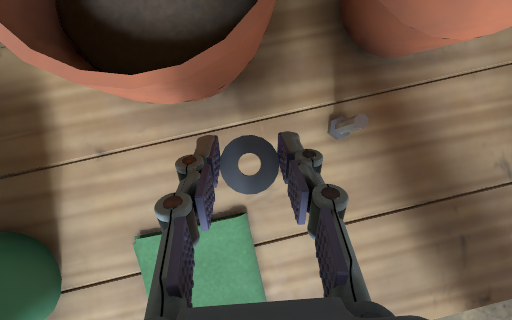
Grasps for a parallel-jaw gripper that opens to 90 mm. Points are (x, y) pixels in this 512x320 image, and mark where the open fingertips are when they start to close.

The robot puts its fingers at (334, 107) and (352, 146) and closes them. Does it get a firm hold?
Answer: Yes

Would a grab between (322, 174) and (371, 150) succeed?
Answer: No

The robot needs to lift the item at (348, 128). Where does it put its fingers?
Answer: [[337, 109], [347, 145]]

